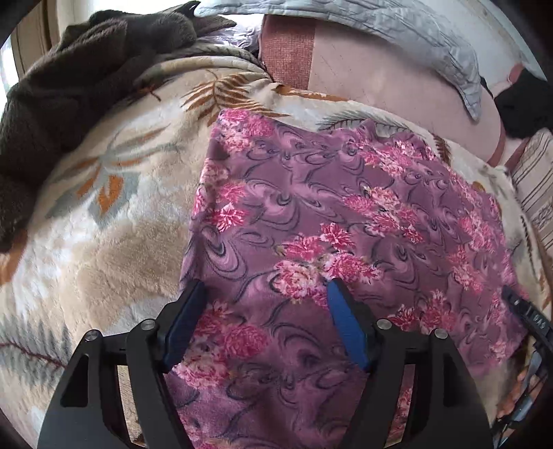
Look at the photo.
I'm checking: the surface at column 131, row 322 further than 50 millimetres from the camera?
yes
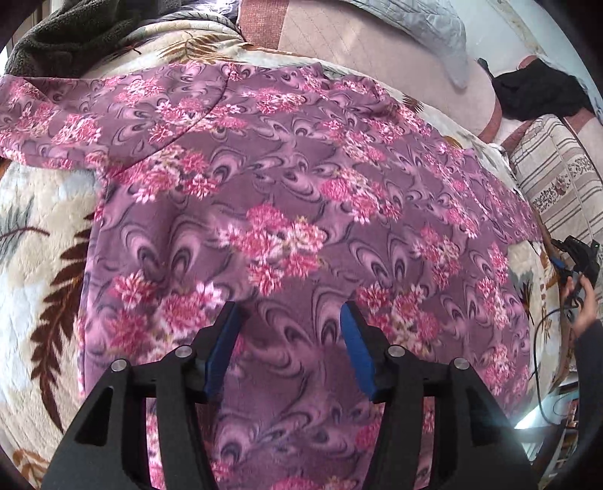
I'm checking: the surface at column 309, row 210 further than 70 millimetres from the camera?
yes
